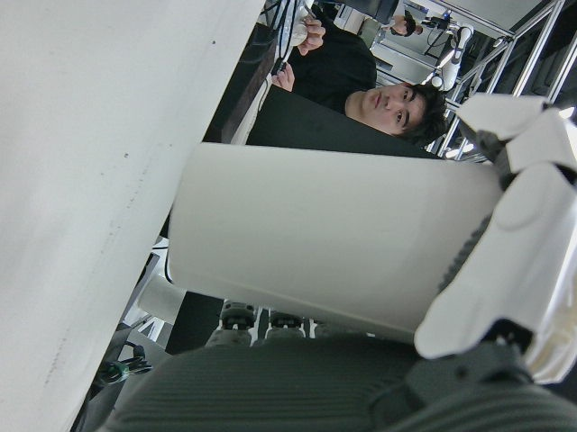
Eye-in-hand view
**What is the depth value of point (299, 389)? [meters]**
around 0.080 m

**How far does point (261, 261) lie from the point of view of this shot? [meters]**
around 0.118 m

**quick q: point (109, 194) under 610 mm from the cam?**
yes

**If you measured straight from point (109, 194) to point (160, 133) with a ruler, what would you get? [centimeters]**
around 8.0 cm

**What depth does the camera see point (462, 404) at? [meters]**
around 0.067 m

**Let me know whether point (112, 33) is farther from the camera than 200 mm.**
yes

